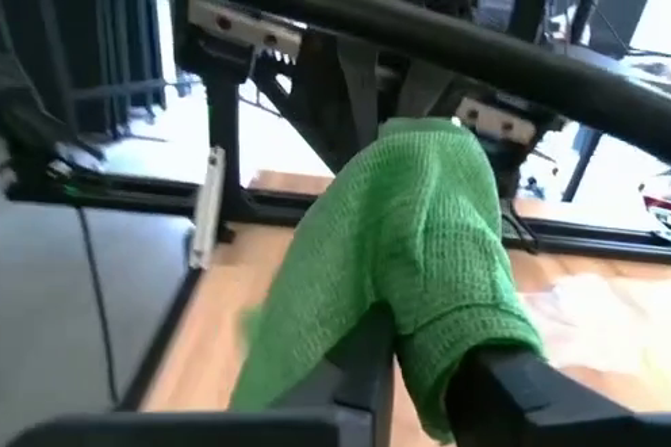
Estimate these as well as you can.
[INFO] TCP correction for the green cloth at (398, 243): 0.6 cm to the left, 2.1 cm up
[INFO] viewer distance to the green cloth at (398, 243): 10.1 cm
